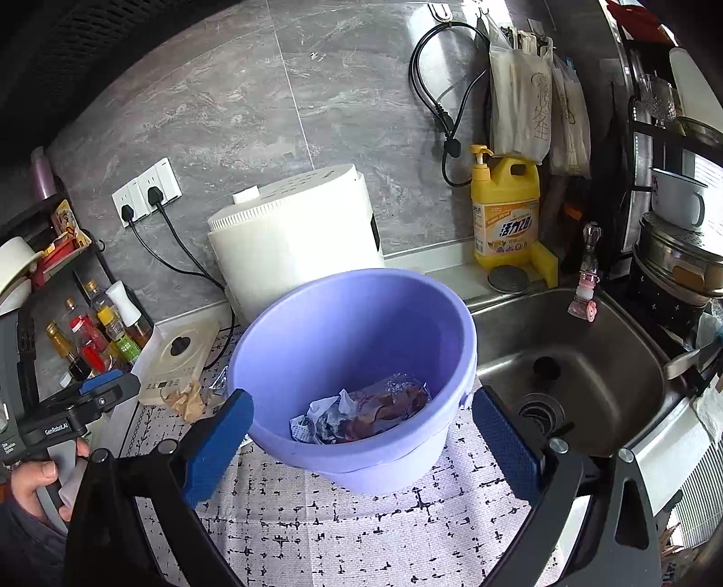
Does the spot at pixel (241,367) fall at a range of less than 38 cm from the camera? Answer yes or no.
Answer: Yes.
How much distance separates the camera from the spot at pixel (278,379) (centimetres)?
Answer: 25.9
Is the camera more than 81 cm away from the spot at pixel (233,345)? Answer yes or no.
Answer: No.
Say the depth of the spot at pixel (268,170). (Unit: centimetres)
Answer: 42.7
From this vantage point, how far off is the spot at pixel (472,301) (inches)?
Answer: 17.9
